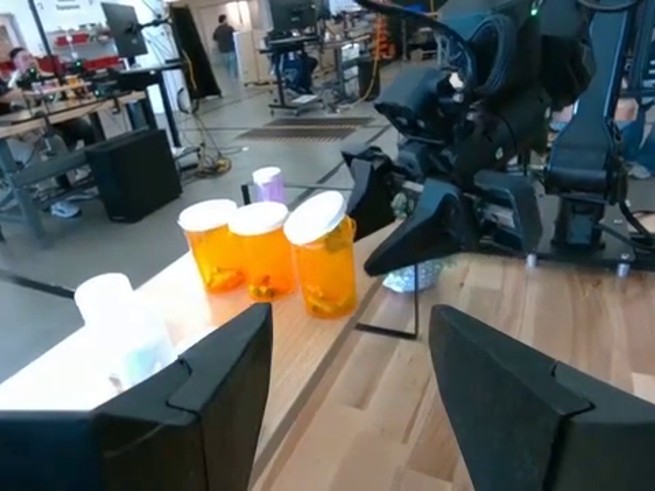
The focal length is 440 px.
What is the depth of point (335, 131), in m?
4.868
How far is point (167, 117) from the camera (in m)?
4.477
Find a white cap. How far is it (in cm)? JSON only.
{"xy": [314, 218], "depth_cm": 31.0}
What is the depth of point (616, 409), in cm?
5.9
